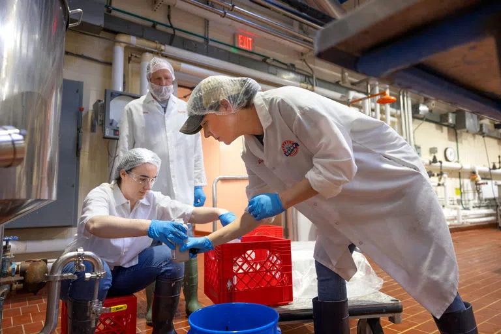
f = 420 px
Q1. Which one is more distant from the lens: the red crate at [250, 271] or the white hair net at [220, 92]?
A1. the red crate

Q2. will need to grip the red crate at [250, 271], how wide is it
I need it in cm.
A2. 29.0 cm

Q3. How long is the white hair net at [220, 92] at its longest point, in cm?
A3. 25.9 cm

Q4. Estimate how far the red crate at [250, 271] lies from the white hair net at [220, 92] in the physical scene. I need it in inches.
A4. 32.4 in

